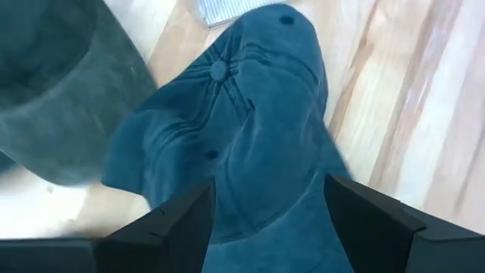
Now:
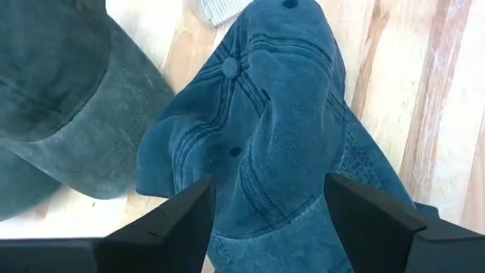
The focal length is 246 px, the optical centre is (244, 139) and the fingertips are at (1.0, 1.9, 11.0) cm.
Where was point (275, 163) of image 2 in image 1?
[251, 173]
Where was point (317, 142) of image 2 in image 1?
[294, 158]
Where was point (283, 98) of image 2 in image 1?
[267, 110]
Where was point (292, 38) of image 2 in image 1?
[284, 54]
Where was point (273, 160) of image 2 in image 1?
[250, 169]
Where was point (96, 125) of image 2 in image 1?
[67, 106]
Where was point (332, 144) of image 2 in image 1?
[307, 162]
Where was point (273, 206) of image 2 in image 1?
[243, 215]
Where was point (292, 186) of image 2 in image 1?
[265, 197]
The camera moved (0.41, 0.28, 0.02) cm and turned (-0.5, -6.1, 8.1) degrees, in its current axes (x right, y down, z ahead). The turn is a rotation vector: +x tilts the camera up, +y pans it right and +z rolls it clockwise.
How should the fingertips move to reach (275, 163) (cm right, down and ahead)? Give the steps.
In image 1: (251, 173)
Lens distortion: small
Corrected for the turn = (251, 173) rotated by (0.5, 6.1, -8.1) degrees = (282, 168)
Shift in x = 282 - 275 = 7 px, too small to triangulate
Depth ~ 14.3 cm
Right of the camera = (x - centre x) * depth / focal length = (275 - 244) * 14.3 / 246 = 1.8 cm
Down from the camera = (y - centre y) * depth / focal length = (163 - 139) * 14.3 / 246 = 1.4 cm
Offset = (right, down, depth) - fingertips = (1.8, 1.4, 14.3) - (1.0, 1.9, 11.0) = (0.8, -0.5, 3.3) cm
If I closed now, would that point be between the fingertips? no
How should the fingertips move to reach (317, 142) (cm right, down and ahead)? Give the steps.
In image 1: (294, 158)
Lens distortion: small
Corrected for the turn = (294, 158) rotated by (0.5, 6.1, -8.1) degrees = (324, 147)
Shift in x = 324 - 317 = 7 px, too small to triangulate
Depth ~ 14.6 cm
Right of the camera = (x - centre x) * depth / focal length = (317 - 244) * 14.6 / 246 = 4.3 cm
Down from the camera = (y - centre y) * depth / focal length = (142 - 139) * 14.6 / 246 = 0.2 cm
Offset = (right, down, depth) - fingertips = (4.3, 0.2, 14.6) - (1.0, 1.9, 11.0) = (3.3, -1.7, 3.6) cm
If I closed now, would that point be between the fingertips? no
